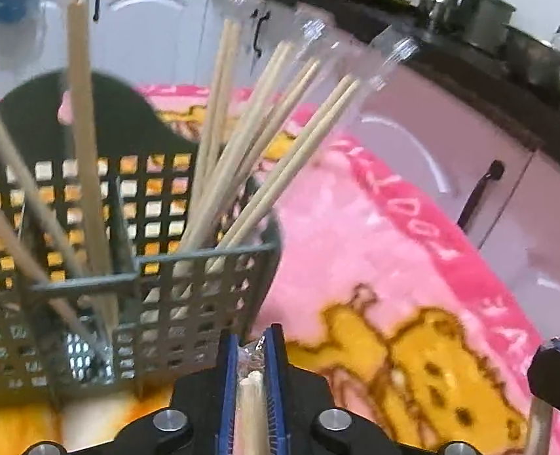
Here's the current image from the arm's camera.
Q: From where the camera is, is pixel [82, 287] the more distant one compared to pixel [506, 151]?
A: no
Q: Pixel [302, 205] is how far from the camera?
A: Estimated at 40.8 centimetres.
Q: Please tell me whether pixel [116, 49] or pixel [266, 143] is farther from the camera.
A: Pixel [116, 49] is the more distant one.
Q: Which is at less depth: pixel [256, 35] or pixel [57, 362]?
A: The nearer one is pixel [57, 362].
